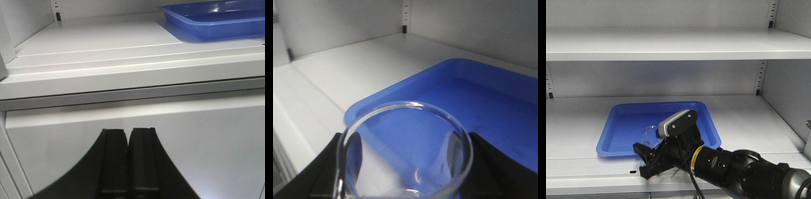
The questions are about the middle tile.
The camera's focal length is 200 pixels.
Input: Between the surface at <303, 9> and the tray at <488, 104>, what's the distance, in mm? Number only.
Output: 428
Input: Let me know the depth of the surface at <494, 189>. Report lengths in mm. Number only.
Output: 72
Input: The tray at <488, 104> — depth, in mm? Number only.
Output: 317
Input: Checking: how far is the surface at <530, 53> from my camera right now, in mm? Number only.
Output: 436
Input: Quick sanity check: the surface at <488, 162> more than 60 millimeters out from the camera?
Output: yep
Input: Let me know the depth of the surface at <338, 106>. Report lengths in mm. Number only.
Output: 317
Input: I'd like the distance from the camera to the surface at <451, 158>. Report lengths in mm. Number only.
Output: 107
Input: How far from the camera would you say the surface at <303, 9> is, in mm? Number only.
Output: 454
